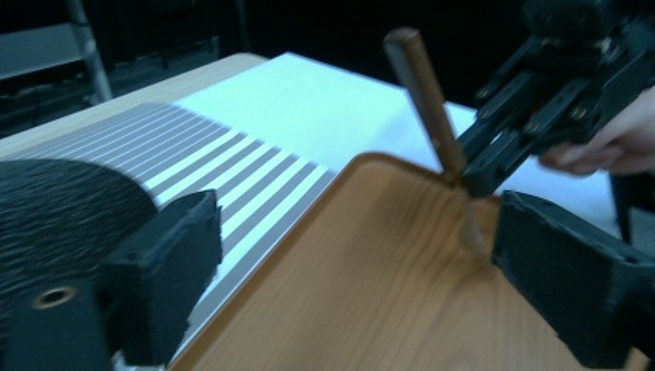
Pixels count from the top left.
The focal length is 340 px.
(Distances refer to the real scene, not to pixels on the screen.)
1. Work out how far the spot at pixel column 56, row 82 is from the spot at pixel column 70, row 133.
~174 centimeters
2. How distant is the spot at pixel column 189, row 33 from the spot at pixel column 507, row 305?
~264 centimeters
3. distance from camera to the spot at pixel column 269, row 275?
~24 centimeters
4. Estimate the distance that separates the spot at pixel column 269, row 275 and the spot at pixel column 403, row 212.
~13 centimeters
